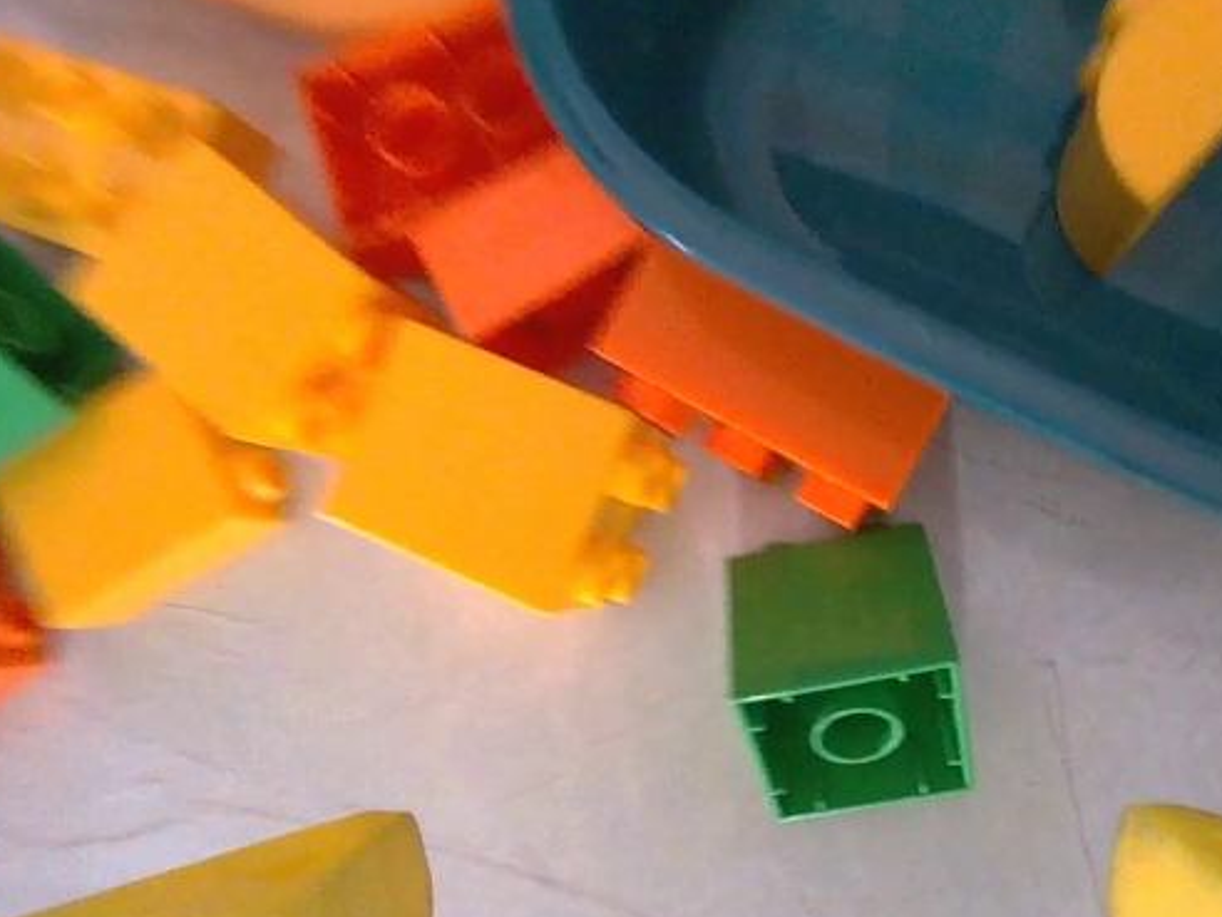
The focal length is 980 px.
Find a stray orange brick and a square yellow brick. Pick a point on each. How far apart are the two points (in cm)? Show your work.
Stray orange brick: pixel (699, 346), depth ≈ 13.7 cm
Square yellow brick: pixel (135, 500), depth ≈ 16.3 cm
Difference in the image plane ≈ 9.9 cm
Depth difference = 16.3 - 13.7 = 2.6 cm
Distance = √(difference in the image plane² + depth difference²) = √(9.9² + 2.6²) = 10.2 cm
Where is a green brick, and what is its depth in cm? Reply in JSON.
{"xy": [848, 699], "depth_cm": 13.7}
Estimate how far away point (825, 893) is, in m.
0.159
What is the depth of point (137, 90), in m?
0.163
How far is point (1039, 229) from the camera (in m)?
0.161
